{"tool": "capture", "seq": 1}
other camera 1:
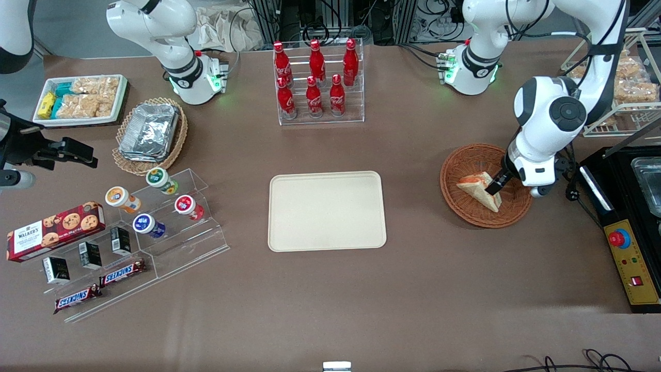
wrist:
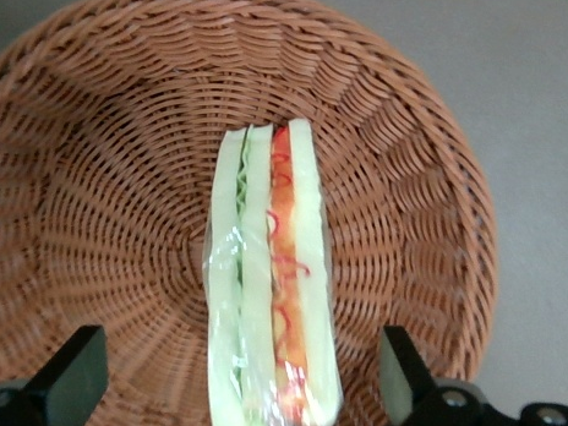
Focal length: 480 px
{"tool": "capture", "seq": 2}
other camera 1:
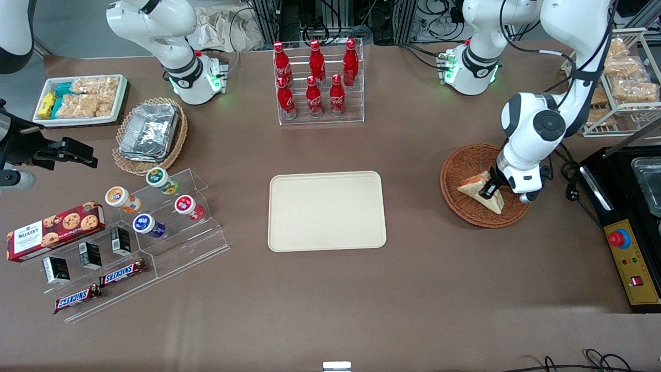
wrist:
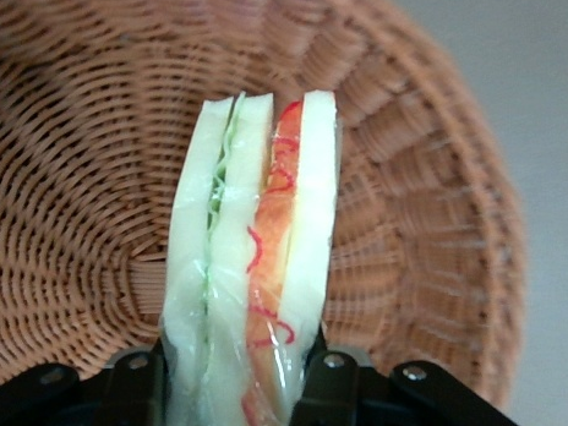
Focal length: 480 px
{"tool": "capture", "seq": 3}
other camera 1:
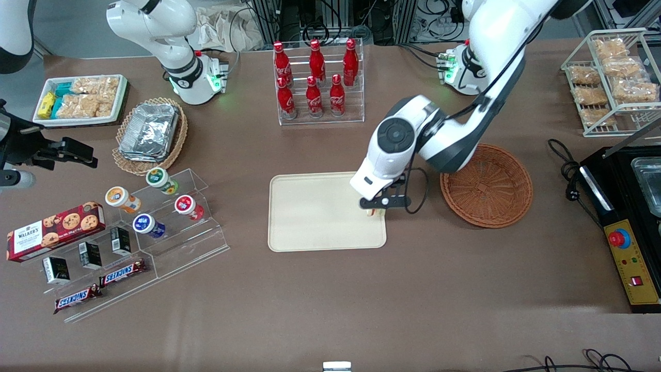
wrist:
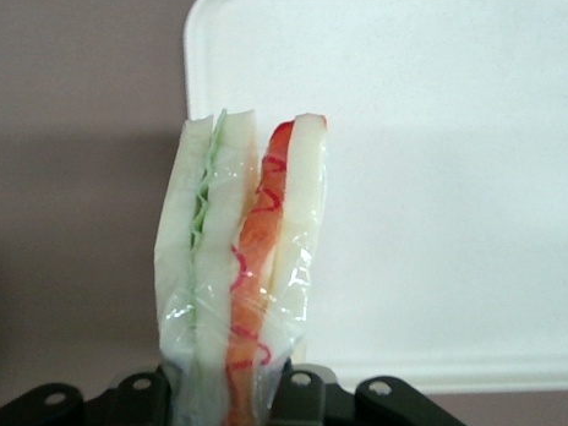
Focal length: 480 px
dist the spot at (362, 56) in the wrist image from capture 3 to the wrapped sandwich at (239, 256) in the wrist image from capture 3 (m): 0.191
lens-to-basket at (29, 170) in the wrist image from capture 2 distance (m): 0.214
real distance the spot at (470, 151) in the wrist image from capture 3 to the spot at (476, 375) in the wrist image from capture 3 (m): 0.164
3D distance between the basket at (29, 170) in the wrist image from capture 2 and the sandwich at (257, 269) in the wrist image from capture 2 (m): 0.139
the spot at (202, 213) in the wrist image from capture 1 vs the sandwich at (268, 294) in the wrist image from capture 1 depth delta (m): 0.069
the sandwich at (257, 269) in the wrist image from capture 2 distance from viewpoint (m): 0.133
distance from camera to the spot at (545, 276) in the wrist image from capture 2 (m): 0.241
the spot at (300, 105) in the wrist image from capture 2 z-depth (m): 0.157
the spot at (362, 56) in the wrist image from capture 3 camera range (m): 0.277
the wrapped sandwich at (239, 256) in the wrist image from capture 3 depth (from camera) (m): 0.129
